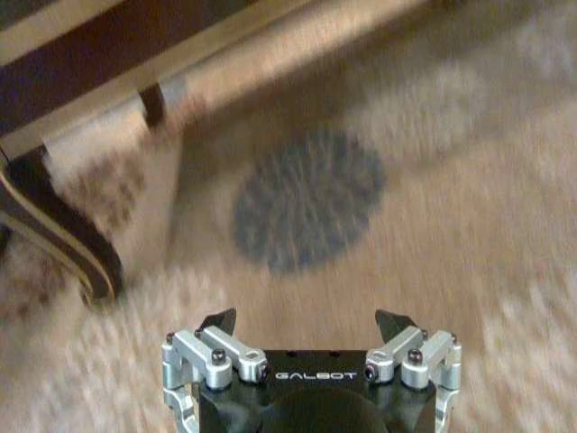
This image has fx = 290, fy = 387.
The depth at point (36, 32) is 0.393 metres.
